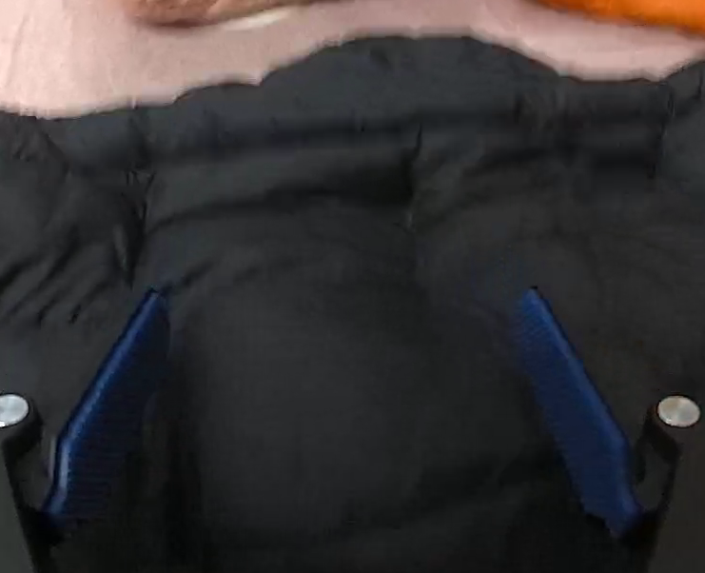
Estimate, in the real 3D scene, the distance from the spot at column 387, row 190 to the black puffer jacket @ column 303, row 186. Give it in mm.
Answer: 28 mm.
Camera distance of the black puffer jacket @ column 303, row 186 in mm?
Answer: 176 mm.
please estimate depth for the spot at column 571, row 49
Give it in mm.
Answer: 291 mm.
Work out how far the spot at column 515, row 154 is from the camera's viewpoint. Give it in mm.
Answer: 199 mm.
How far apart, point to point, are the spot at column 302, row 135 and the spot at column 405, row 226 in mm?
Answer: 44 mm.
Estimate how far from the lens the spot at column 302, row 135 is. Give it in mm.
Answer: 182 mm.
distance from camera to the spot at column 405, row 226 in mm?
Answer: 185 mm.
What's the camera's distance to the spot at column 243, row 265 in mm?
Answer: 161 mm.
